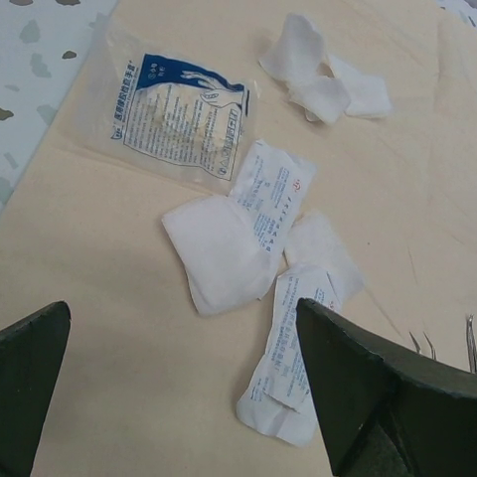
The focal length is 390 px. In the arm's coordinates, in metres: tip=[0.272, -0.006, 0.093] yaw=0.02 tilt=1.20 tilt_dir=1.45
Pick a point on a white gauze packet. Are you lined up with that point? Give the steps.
White gauze packet: pixel (275, 406)
Where the gripper would land if it went straight down: (138, 328)
Gap right in the picture ~ 0.083 m
Gap up in the picture ~ -0.044 m
Picture right, in the arm's axes = (cos(yaw), sin(yaw)) = (cos(0.02), sin(0.02)) = (1.000, 0.020)
Picture up, in the arm's axes = (-sin(yaw), cos(yaw)) = (-0.020, 1.000)
Move = gap right * picture right + gap up * picture up = 0.083 * (1.000, 0.020) + (-0.044) * (-0.020, 1.000) = (0.084, -0.042) m
New position = tip + move = (0.272, -0.006) + (0.084, -0.042) = (0.356, -0.048) m
Distance to move = sqrt(0.084**2 + (-0.042)**2) = 0.094 m
Lined up (within 0.02 m)? 0.094 >= 0.02, so no
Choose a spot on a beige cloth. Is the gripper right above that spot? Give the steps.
Beige cloth: pixel (419, 208)
Where the gripper would land if it went straight down: (138, 328)
Gap right in the picture ~ 0.241 m
Gap up in the picture ~ 0.111 m
Picture right, in the arm's axes = (cos(yaw), sin(yaw)) = (cos(0.02), sin(0.02)) = (1.000, 0.020)
Picture up, in the arm's axes = (-sin(yaw), cos(yaw)) = (-0.020, 1.000)
Move = gap right * picture right + gap up * picture up = 0.241 * (1.000, 0.020) + 0.111 * (-0.020, 1.000) = (0.239, 0.116) m
New position = tip + move = (0.272, -0.006) + (0.239, 0.116) = (0.511, 0.110) m
Distance to move = sqrt(0.239**2 + 0.116**2) = 0.266 m
Lined up (within 0.02 m)? 0.266 >= 0.02, so no
